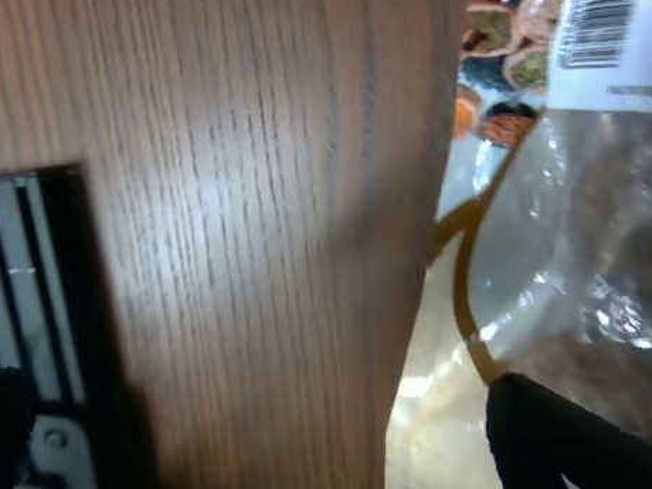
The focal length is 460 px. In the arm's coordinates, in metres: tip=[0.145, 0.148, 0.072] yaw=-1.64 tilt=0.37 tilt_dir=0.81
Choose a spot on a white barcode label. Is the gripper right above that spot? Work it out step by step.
White barcode label: pixel (634, 36)
Spot straight below the gripper: (321, 275)
Gap right in the picture ≈ 0.083 m
Gap up in the picture ≈ 0.080 m
Picture right, in the arm's axes = (cos(yaw), sin(yaw)) = (cos(-1.64), sin(-1.64)) = (-0.069, -0.998)
Picture up, in the arm's axes = (-sin(yaw), cos(yaw)) = (0.998, -0.069)
Move = gap right × picture right + gap up × picture up = 0.083 × (-0.069, -0.998) + 0.080 × (0.998, -0.069) = (0.074, -0.088) m
New position = tip + move = (0.145, 0.148) + (0.074, -0.088) = (0.219, 0.060) m
Distance to move = √(0.074² + (-0.088)²) = 0.115 m
Lined up (within 0.02 m)? 0.115 ≥ 0.02, so no
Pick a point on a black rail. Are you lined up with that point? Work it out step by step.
Black rail: pixel (30, 291)
Spot straight below the gripper: (321, 275)
Gap right in the picture ≈ -0.123 m
Gap up in the picture ≈ -0.016 m
Picture right, in the arm's axes = (cos(yaw), sin(yaw)) = (cos(-1.64), sin(-1.64)) = (-0.069, -0.998)
Picture up, in the arm's axes = (-sin(yaw), cos(yaw)) = (0.998, -0.069)
Move = gap right × picture right + gap up × picture up = -0.123 × (-0.069, -0.998) + (-0.016) × (0.998, -0.069) = (-0.007, 0.124) m
New position = tip + move = (0.145, 0.148) + (-0.007, 0.124) = (0.138, 0.272) m
Distance to move = √((-0.007)² + 0.124²) = 0.124 m
Lined up (within 0.02 m)? 0.124 ≥ 0.02, so no
